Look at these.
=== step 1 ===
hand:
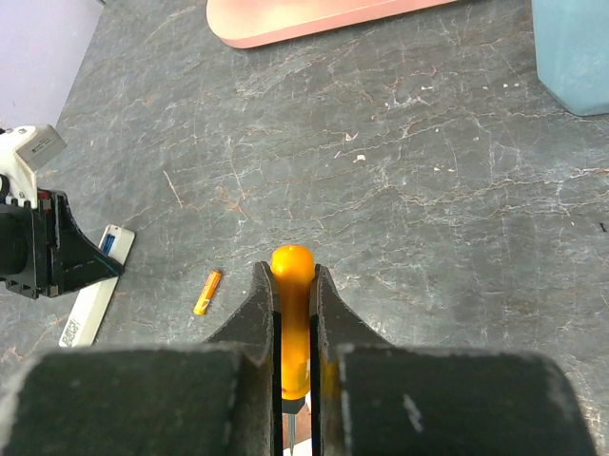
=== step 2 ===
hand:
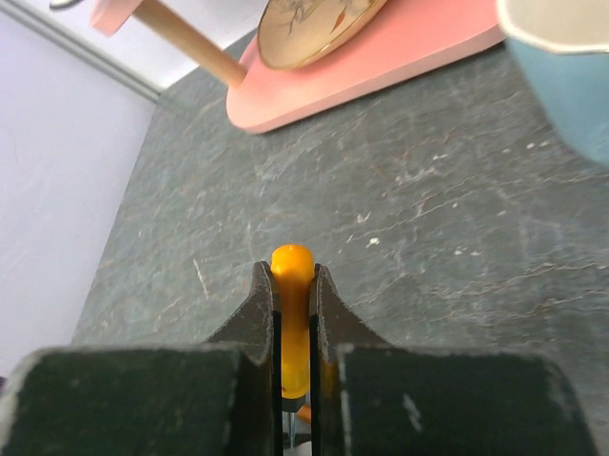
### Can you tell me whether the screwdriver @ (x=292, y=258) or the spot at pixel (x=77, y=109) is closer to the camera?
screwdriver @ (x=292, y=258)

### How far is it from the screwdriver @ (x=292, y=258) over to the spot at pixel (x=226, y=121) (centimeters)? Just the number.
43.7

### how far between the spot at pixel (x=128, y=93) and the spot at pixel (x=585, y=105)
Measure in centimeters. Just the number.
87.2

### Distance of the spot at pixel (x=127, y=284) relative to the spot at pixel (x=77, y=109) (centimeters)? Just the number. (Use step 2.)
41.0

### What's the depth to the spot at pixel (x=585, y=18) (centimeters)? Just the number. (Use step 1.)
16.1

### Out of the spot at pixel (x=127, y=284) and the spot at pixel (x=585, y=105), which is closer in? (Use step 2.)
spot at pixel (x=585, y=105)

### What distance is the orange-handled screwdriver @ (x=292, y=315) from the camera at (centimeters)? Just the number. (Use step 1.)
13.3

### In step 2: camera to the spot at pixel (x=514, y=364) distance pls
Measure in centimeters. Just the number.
3.3

